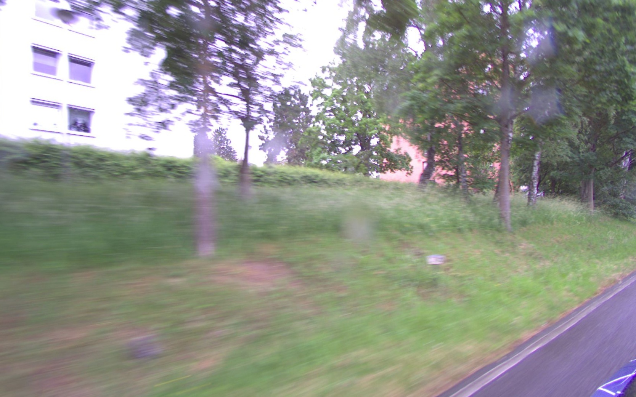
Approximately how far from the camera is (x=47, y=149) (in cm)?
1336

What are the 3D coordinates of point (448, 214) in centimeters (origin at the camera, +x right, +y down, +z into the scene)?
(379, 45, 1112)

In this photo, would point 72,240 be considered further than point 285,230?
No

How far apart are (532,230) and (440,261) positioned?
341 inches

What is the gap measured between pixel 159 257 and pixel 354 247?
375 centimetres

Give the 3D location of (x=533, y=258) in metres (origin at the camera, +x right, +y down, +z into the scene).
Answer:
(5.69, 1.52, 10.16)

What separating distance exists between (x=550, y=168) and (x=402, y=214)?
20.0 m

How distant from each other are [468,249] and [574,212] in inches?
478

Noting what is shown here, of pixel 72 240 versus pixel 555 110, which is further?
pixel 555 110

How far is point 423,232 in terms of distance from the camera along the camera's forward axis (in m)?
9.20

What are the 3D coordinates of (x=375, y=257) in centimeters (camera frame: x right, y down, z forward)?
(108, 108, 716)

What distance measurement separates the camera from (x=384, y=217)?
8.93 m

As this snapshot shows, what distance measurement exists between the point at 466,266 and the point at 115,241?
6.69 m

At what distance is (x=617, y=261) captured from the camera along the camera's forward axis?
9687 millimetres

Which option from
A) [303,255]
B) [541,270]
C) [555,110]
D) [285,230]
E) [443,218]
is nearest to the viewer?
[303,255]

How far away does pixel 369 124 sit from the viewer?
30.6 meters

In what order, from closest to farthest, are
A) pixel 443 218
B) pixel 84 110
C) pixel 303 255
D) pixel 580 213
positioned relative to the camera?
pixel 303 255 < pixel 443 218 < pixel 580 213 < pixel 84 110

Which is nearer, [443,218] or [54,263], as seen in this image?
[54,263]

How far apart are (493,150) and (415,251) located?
45.0 feet

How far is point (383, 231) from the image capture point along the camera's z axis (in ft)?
28.1

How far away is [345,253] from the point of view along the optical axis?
6.93m

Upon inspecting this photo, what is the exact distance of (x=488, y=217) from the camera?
1153 cm

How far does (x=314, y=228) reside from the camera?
7.56 metres
